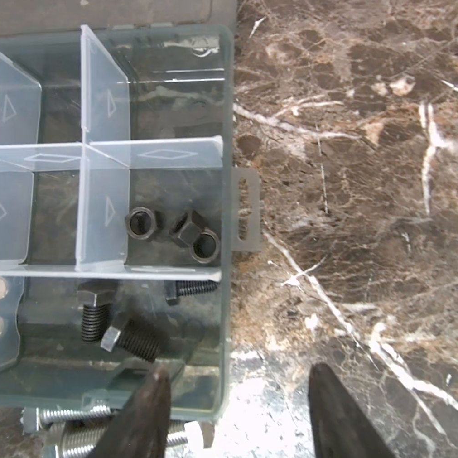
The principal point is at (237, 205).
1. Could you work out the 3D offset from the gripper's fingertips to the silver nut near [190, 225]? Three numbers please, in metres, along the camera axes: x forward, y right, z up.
(0.099, -0.030, 0.040)
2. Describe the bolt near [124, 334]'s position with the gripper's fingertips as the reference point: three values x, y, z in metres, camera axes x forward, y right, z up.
(0.092, -0.070, -0.022)
